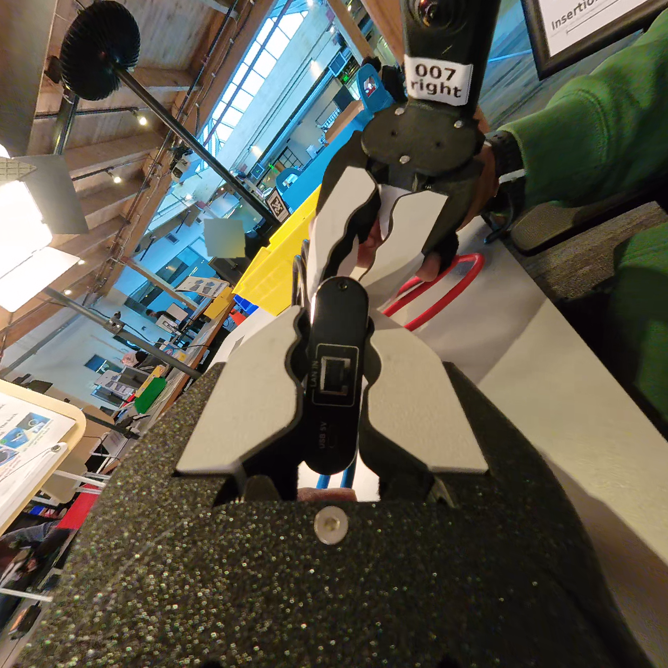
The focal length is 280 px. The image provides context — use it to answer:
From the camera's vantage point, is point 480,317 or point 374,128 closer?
point 374,128

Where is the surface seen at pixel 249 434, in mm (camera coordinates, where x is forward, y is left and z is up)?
(69, 21, -25)

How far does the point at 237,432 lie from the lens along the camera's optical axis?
0.070 metres

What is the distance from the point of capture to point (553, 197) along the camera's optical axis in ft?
0.812

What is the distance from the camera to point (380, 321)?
0.115 meters

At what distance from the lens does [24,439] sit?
45.9 cm

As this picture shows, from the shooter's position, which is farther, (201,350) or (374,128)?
(201,350)

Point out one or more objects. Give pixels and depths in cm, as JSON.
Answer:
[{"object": "white table", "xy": [506, 379], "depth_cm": 16.2}, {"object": "black switch", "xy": [334, 379], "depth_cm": 11.0}]

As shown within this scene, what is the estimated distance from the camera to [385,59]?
3.947 m

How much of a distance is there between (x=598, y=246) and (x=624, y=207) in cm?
110.1

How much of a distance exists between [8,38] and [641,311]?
292.0cm

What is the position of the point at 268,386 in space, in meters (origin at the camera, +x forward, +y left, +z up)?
(0.084, 0.020, -0.016)

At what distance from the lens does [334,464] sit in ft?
0.375

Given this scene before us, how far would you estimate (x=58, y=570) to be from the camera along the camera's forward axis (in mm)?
1152

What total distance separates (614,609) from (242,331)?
80.6 cm

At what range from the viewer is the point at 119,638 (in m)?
0.038

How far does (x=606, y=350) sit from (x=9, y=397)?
0.819 metres

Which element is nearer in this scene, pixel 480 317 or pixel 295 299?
pixel 480 317
